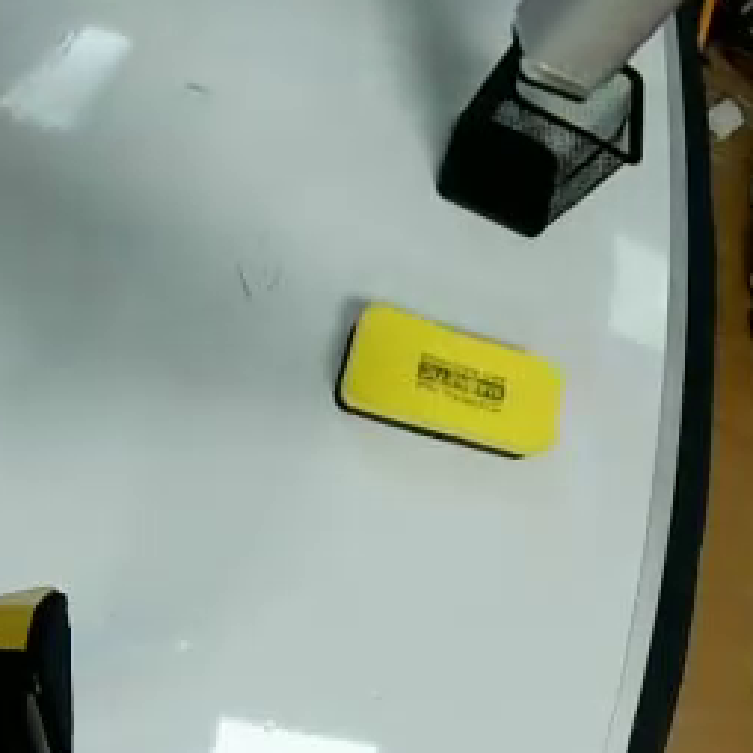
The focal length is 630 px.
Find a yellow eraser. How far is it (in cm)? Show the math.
Pixel: (443, 380)
Opposite edges: (439, 437), (468, 337)
Span in pixels = sqrt((468 - 439)^2 + (437 - 337)^2) = 104 px
True span ≈ 5.1 cm
Distance from the camera = focal length * true span / span in pixels = 630 * 5.1 / 104 = 30.9 cm
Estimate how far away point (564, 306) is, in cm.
36.9
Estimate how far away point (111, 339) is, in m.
0.269
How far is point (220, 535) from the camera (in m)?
0.260
